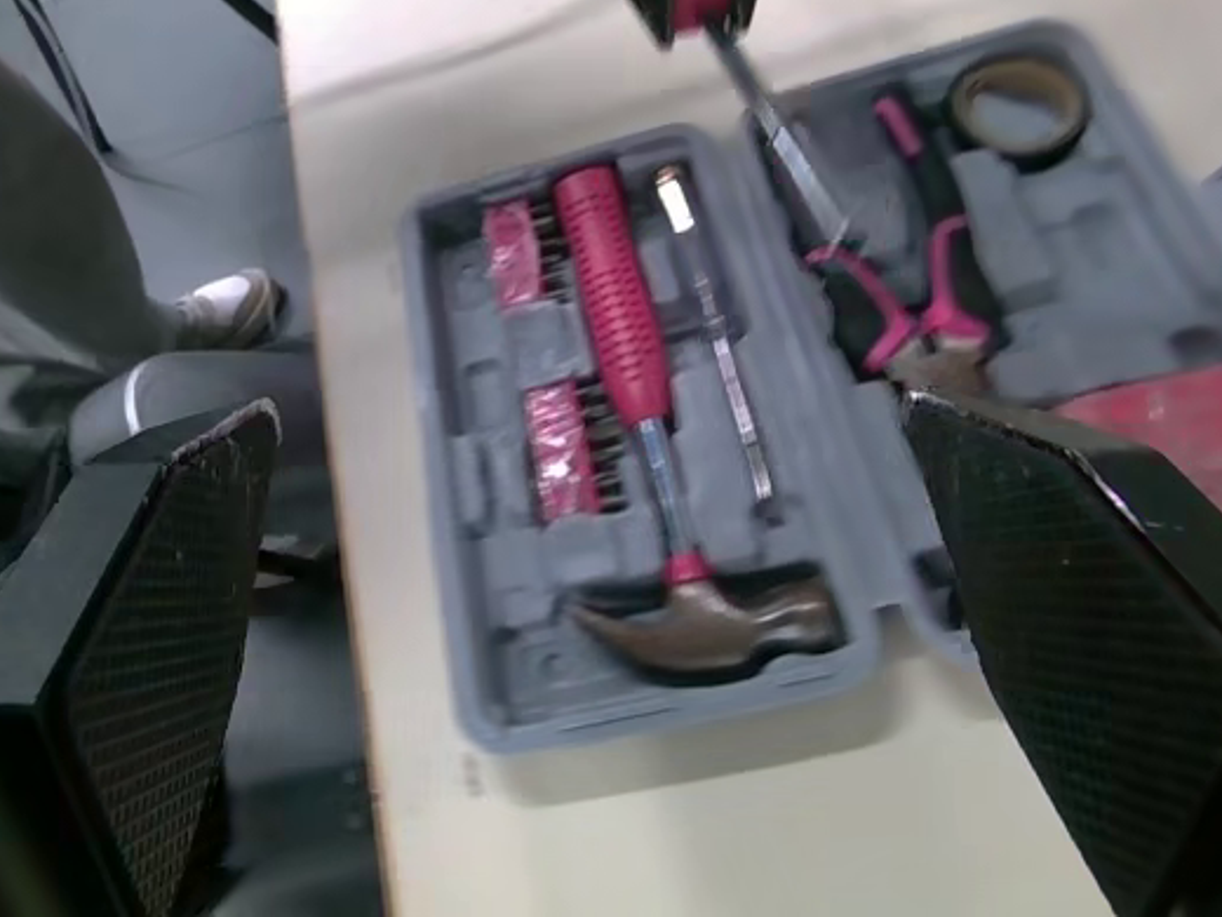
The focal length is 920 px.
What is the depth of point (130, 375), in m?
0.421
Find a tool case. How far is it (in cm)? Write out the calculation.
Position in the image: (1117, 283)
Endpoints: (431, 481), (881, 383)
Apparent size = sqrt((881 - 431)^2 + (481 - 383)^2) = 461 px
Real size: about 14.2 cm
Depth = focal length * real size / apparent size = 920 * 14.2 / 461 = 28.3 cm
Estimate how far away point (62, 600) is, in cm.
6.2
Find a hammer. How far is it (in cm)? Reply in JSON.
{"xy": [706, 633], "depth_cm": 25.0}
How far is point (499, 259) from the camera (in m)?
0.327
